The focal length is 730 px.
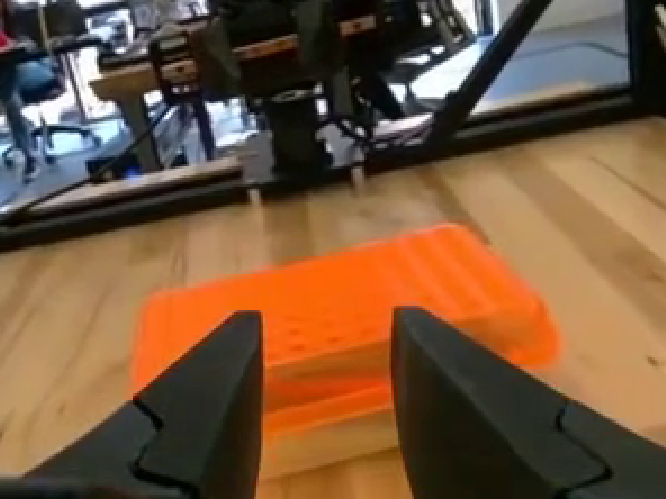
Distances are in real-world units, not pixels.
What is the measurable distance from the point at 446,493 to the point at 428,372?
0.54 inches

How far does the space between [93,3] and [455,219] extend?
147.89 inches

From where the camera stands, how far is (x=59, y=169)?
349.9 centimetres

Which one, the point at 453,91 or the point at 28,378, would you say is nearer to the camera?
the point at 28,378

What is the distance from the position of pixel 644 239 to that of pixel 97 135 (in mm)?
3517

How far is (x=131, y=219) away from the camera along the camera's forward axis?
0.764 metres

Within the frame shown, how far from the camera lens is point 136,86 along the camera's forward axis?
1.857m

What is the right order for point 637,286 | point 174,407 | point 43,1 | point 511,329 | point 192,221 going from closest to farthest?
point 174,407, point 511,329, point 637,286, point 192,221, point 43,1

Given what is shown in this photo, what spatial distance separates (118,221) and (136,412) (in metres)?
0.725

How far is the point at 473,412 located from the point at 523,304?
29.2 centimetres

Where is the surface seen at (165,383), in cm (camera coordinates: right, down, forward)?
(-1.8, 1.5, 7.9)

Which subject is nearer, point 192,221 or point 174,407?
point 174,407

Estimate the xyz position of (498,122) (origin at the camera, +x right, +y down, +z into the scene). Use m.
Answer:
(0.173, -0.135, 0.786)

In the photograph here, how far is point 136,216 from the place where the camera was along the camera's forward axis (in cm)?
76.4

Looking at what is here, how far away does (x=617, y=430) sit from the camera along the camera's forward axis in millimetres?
72

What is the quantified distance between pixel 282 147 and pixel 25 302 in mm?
297

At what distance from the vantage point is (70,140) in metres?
3.751

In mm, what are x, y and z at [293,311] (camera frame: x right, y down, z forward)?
(-22, 32, 385)

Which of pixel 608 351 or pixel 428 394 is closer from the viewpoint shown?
pixel 428 394

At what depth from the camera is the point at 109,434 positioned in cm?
6.7

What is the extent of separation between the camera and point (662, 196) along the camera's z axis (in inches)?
23.05

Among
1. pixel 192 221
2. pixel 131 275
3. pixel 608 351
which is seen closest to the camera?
pixel 608 351

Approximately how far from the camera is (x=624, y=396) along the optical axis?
0.383 meters
